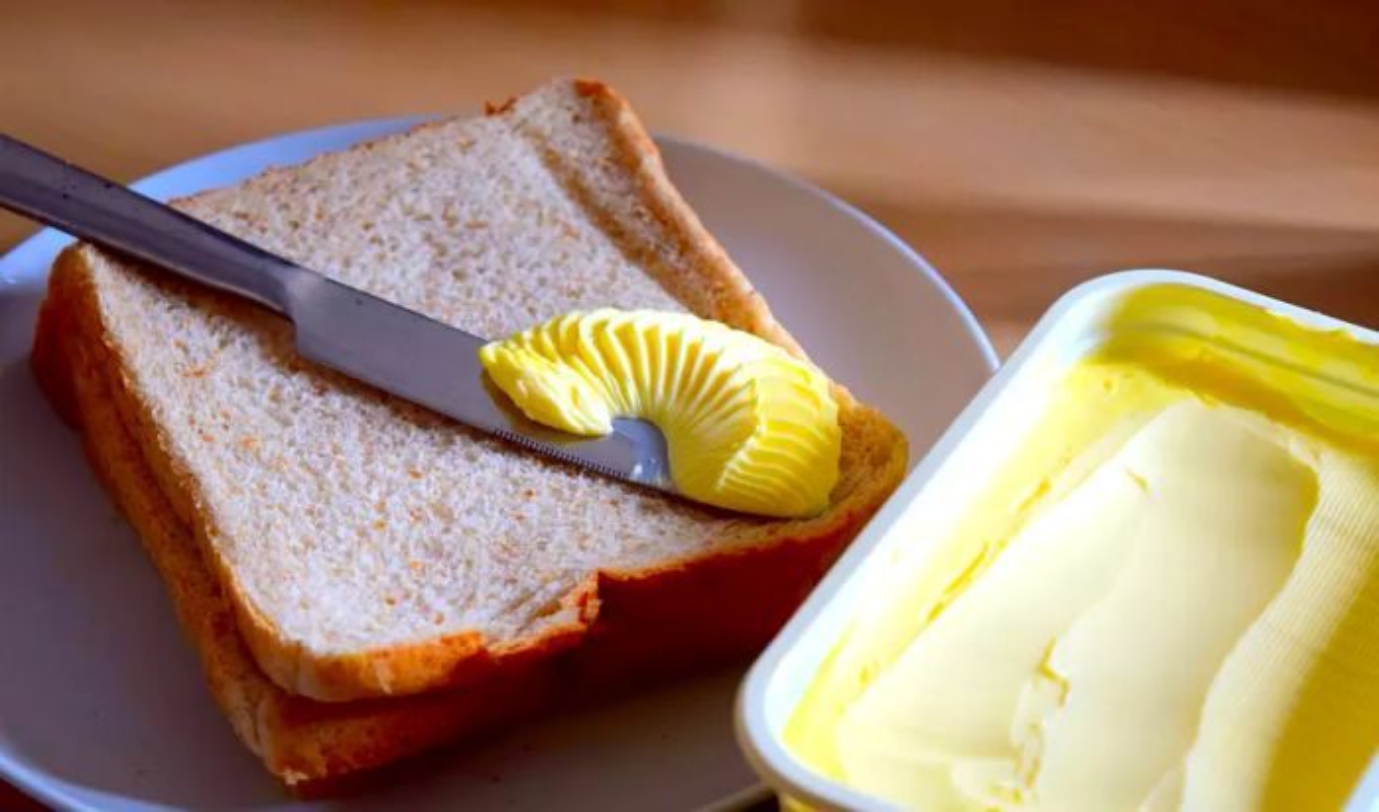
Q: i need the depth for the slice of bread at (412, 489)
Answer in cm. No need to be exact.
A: 36 cm
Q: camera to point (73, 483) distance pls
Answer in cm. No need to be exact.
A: 38 cm
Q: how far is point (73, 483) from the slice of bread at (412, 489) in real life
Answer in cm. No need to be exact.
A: 6 cm
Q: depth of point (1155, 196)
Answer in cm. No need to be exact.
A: 47 cm
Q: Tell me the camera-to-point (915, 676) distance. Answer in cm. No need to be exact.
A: 29 cm
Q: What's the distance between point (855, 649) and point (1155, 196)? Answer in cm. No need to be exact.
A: 21 cm
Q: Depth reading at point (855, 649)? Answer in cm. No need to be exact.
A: 29 cm
